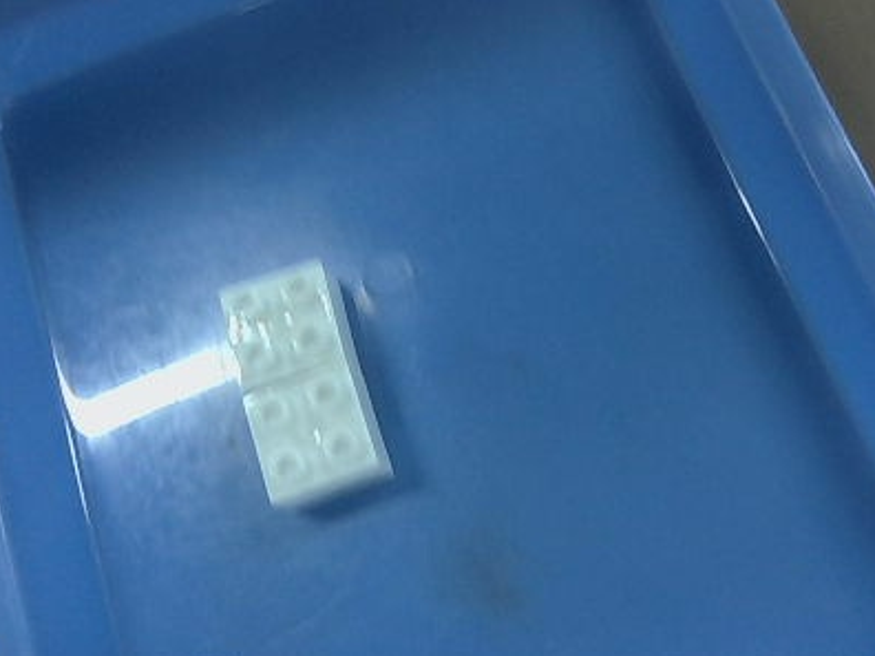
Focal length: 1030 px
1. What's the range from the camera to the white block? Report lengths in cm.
28.8 cm
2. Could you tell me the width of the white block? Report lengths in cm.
3.5 cm
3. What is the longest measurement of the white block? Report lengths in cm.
6.7 cm
